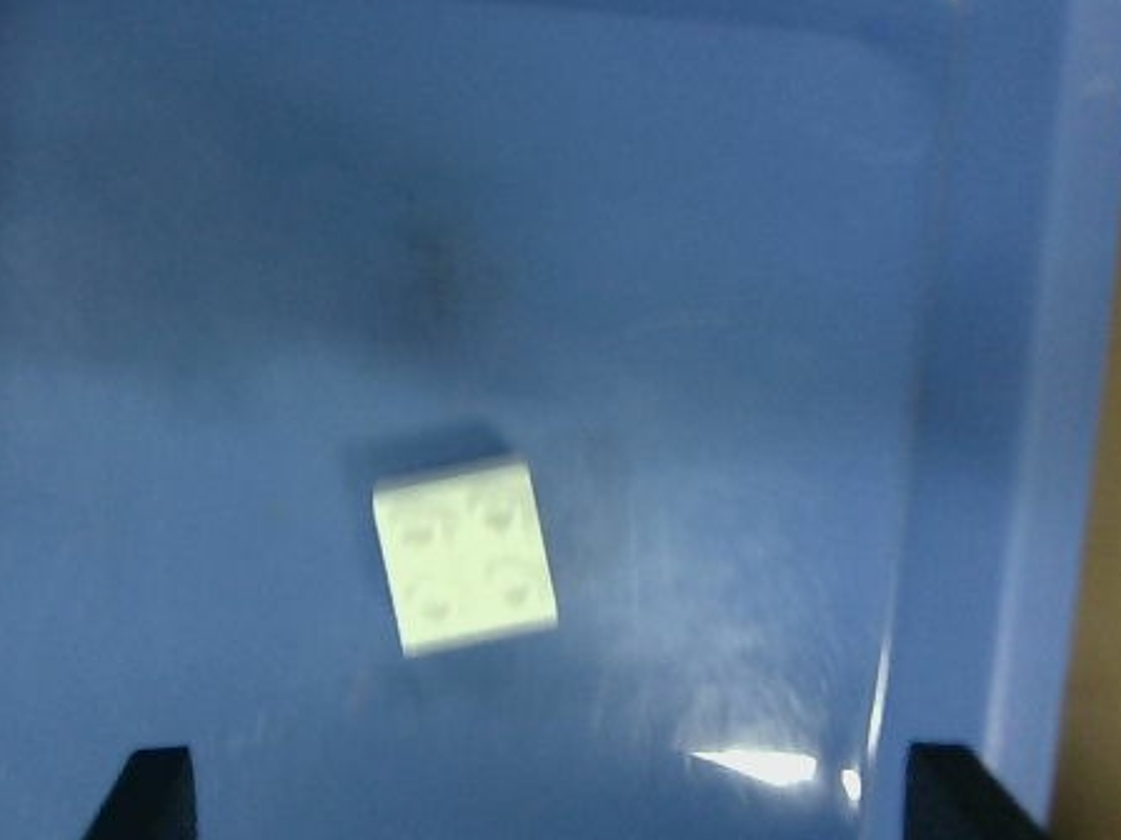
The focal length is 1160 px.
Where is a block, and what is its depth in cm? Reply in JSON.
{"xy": [466, 553], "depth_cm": 22.8}
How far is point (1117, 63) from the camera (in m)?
0.220
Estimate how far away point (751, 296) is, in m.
0.248
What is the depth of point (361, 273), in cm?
24.4
